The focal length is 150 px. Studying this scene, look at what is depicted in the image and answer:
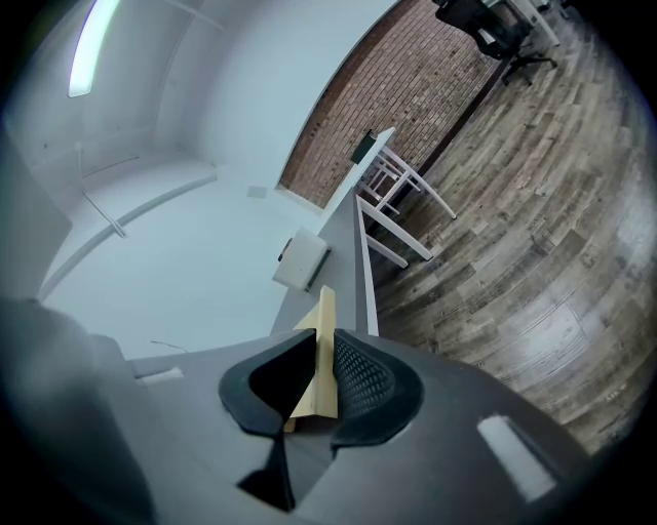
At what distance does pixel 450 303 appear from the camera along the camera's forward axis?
2.234ft

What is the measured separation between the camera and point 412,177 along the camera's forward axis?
1463 millimetres

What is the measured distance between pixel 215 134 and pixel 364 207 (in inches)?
76.31

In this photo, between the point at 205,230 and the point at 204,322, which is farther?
the point at 205,230

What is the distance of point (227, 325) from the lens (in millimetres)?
700

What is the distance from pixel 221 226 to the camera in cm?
109.4

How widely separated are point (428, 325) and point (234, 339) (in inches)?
41.02

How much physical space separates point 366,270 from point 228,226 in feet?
4.116

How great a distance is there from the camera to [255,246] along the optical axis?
3.797 ft

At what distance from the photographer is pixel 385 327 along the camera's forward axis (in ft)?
3.223

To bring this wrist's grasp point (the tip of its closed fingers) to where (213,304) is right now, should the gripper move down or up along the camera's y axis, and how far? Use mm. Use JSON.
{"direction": "down", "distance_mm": 209}

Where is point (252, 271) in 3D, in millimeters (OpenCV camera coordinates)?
(-523, 97, 1002)

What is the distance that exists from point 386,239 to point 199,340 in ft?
5.512

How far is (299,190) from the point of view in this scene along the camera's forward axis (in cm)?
174.4

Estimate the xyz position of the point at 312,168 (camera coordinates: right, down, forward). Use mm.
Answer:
(-167, -985, 1572)

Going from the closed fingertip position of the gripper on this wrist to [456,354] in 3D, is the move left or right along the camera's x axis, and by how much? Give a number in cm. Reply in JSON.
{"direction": "right", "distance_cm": 60.3}

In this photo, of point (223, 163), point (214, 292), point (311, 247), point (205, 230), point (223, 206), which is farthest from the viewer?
point (223, 163)

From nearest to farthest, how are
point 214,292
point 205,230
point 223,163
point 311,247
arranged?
point 311,247, point 214,292, point 205,230, point 223,163

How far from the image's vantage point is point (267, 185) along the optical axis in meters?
1.624

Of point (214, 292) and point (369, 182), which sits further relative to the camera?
point (369, 182)

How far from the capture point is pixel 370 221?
1.780 metres

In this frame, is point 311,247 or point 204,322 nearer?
point 311,247

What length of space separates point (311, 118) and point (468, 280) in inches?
73.70

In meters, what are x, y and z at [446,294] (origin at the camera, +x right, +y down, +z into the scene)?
(0.659, 0.210, 0.724)

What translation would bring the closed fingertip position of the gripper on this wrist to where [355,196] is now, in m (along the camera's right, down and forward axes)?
(0.135, -0.331, 0.564)

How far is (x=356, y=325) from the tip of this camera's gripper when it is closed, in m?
0.103

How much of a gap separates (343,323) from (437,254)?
98.6 cm
